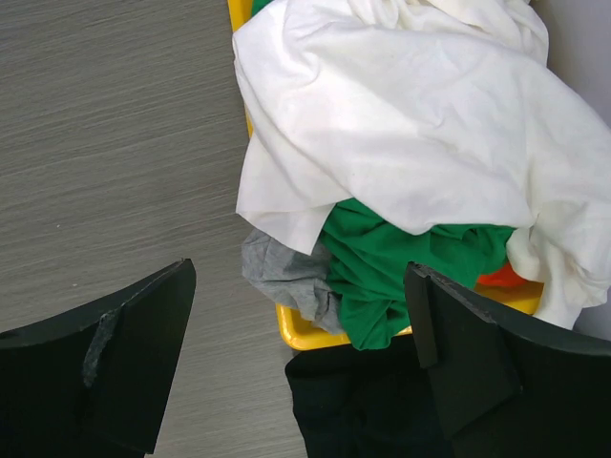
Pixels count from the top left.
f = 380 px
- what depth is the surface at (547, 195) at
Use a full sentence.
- From the viewpoint of this photo, the surface at (547, 195) is 26.1 cm away.
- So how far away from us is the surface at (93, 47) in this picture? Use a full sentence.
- In this image, the depth of the surface at (93, 47) is roughly 39.7 cm.
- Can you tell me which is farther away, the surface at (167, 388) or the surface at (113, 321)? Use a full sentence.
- Between the surface at (167, 388) and the surface at (113, 321), the one lying at greater depth is the surface at (167, 388).
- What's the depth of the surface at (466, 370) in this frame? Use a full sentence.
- Seen from the camera, the surface at (466, 370) lies at a depth of 9.8 cm.
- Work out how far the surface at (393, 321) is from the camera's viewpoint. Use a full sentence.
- From the viewpoint of this photo, the surface at (393, 321) is 28.5 cm away.
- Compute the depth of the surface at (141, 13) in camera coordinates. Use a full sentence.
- The range from the camera to the surface at (141, 13) is 39.7 cm.
